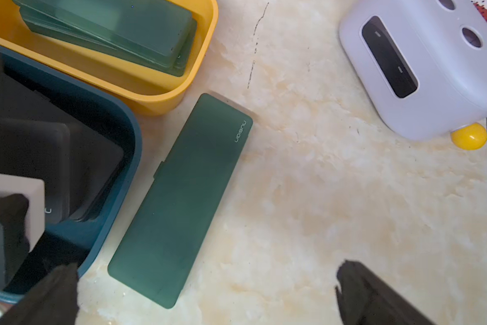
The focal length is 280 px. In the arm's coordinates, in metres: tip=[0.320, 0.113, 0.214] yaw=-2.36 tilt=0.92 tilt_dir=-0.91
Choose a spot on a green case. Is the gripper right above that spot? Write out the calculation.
Green case: pixel (151, 263)
Going straight down, the gripper lands at: (175, 278)
Gap right in the picture ≈ -0.023 m
Gap up in the picture ≈ 0.011 m
Picture right, in the arm's axes = (cos(yaw), sin(yaw)) = (cos(-2.36), sin(-2.36)) = (-0.710, -0.704)
Picture up, in the arm's axes = (-sin(yaw), cos(yaw)) = (0.704, -0.710)
Move = gap right · picture right + gap up · picture up = -0.023 · (-0.710, -0.704) + 0.011 · (0.704, -0.710) = (0.024, 0.008) m
Target = tip + move = (0.320, 0.113) + (0.024, 0.008) = (0.344, 0.121) m
Length of the move = √(0.024² + 0.008²) = 0.025 m
Lined up (within 0.02 m)? 0.025 ≥ 0.02, so no
